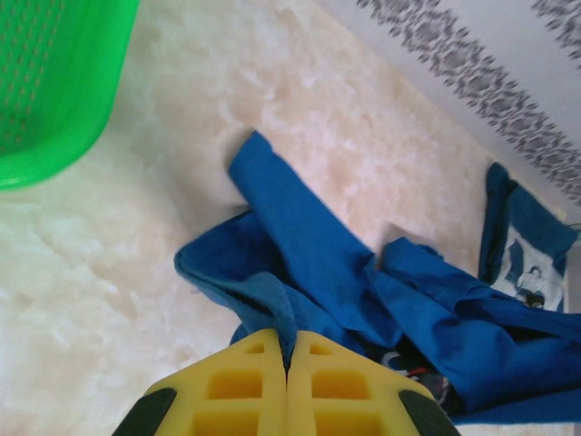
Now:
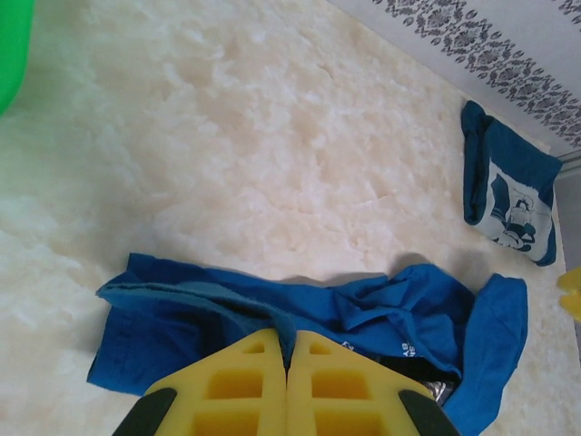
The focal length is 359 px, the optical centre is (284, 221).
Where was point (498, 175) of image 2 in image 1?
[516, 240]
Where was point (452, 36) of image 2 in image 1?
[489, 101]
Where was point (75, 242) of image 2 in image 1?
[116, 266]
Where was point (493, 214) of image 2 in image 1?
[507, 278]
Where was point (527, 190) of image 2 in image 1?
[542, 257]
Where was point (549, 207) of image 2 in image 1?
[561, 277]
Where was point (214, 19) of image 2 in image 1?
[270, 61]
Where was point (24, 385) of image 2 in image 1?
[51, 404]
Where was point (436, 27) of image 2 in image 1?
[474, 91]
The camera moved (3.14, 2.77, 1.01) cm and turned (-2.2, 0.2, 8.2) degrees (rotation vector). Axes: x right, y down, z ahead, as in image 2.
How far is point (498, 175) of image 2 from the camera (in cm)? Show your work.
Same point in image 1: (516, 240)
Lens distortion: small
Without the rotation = (516, 240) rotated by (2.2, -0.2, -8.2) degrees = (514, 193)
Disparity in y = 193 - 175 = 18 px
Pixels from centre = 193 - 221 = -28 px
Depth = (focal length * move down - pixels from centre * move ahead) / disparity = (359 * 2.77 - (-28) * 1.01) / 18 = (994.43 - (-28.28)) / 18 = 1022.71 / 18 = 56.8 cm
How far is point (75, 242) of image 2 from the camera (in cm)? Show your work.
Same point in image 1: (116, 266)
Lens distortion: small
Without the rotation = (116, 266) rotated by (2.2, -0.2, -8.2) degrees = (123, 276)
Disparity in x = 123 - 75 = 48 px
Pixels from centre = 123 - 284 = -161 px
Depth = (focal length * move right - pixels from centre * move ahead) / disparity = (359 * 3.14 - (-161) * 1.01) / 48 = (1127.26 - (-162.61)) / 48 = 1289.87 / 48 = 26.9 cm
